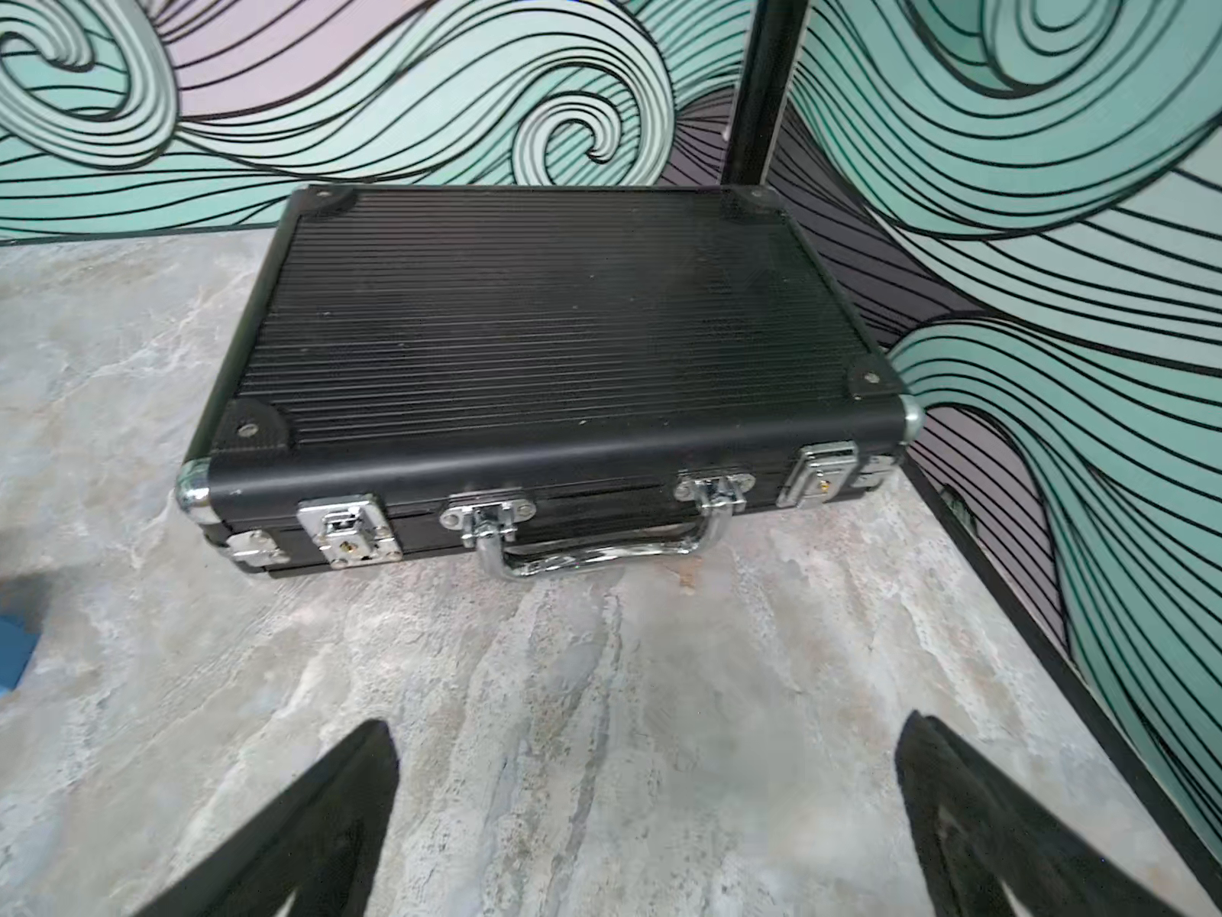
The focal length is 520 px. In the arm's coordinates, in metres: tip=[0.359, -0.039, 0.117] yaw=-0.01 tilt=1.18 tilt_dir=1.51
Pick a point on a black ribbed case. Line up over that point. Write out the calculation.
Black ribbed case: at (563, 345)
Spot straight below the gripper: (592, 834)
Error right in the picture ≈ -0.028 m
Error up in the picture ≈ 0.169 m
Picture right, in the arm's axes = (cos(yaw), sin(yaw)) = (cos(-0.01), sin(-0.01)) = (1.000, -0.010)
Picture up, in the arm's axes = (-sin(yaw), cos(yaw)) = (0.010, 1.000)
Move = error right × picture right + error up × picture up = -0.028 × (1.000, -0.010) + 0.169 × (0.010, 1.000) = (-0.026, 0.169) m
Goal = tip + move = (0.359, -0.039) + (-0.026, 0.169) = (0.333, 0.130) m
Length of the move = √((-0.026)² + 0.169²) = 0.171 m
Lined up to begin with (within 0.02 m)? 0.171 ≥ 0.02, so no
